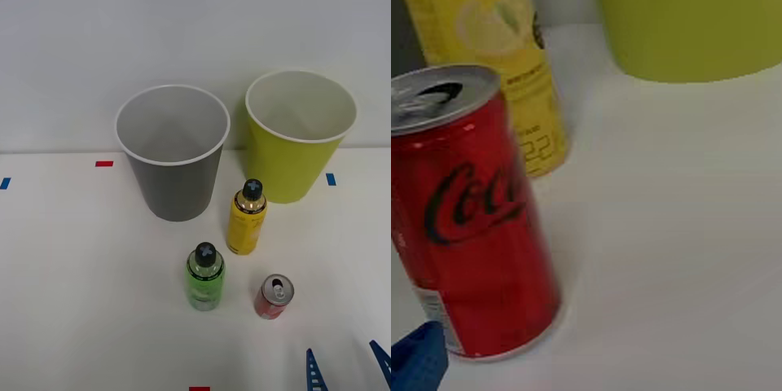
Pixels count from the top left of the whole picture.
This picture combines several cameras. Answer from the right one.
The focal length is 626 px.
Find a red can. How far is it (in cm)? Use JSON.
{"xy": [453, 215], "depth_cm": 20.5}
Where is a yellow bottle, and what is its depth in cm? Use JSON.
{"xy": [471, 7], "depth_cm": 30.6}
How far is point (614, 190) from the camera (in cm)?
34.3
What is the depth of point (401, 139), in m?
0.19
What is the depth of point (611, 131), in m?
0.41
